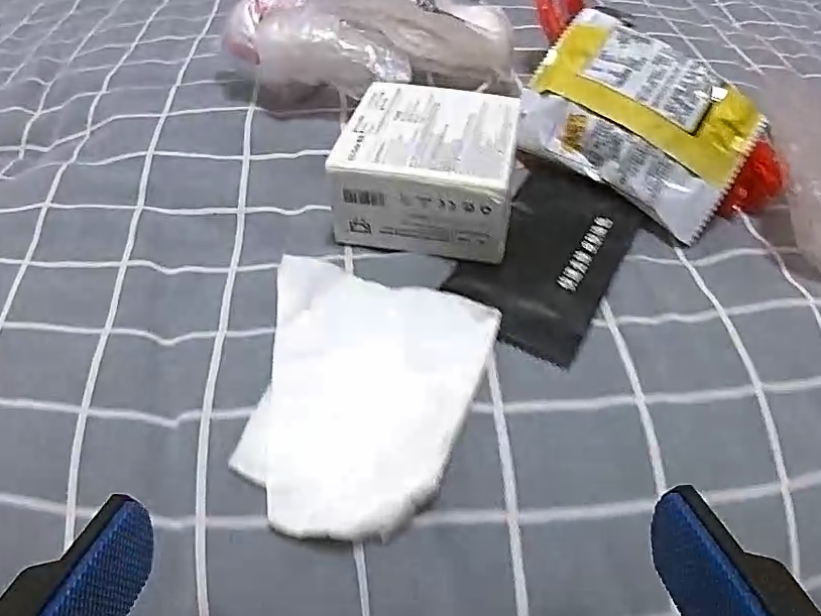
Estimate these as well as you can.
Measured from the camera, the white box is 0.221 m away.
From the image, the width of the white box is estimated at 0.069 m.
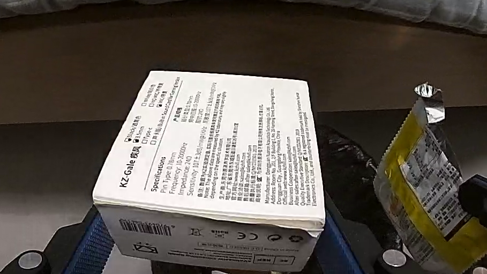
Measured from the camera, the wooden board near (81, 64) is 0.248 m away.
